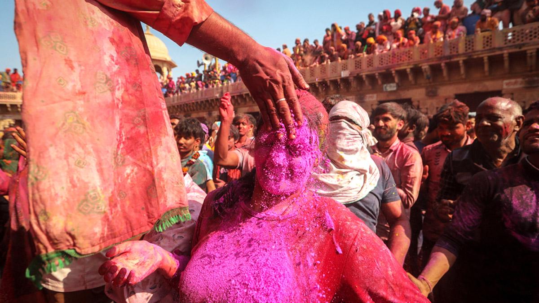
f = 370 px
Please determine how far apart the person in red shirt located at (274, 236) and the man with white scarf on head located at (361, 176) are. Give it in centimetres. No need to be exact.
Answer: 64 cm
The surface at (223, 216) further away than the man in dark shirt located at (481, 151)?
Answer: no
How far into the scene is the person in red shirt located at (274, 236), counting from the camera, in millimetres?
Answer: 938 mm
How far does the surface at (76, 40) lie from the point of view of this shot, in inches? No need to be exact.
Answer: 24 in
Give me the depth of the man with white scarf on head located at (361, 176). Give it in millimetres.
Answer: 1461 mm
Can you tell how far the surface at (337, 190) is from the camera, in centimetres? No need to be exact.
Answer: 142 cm
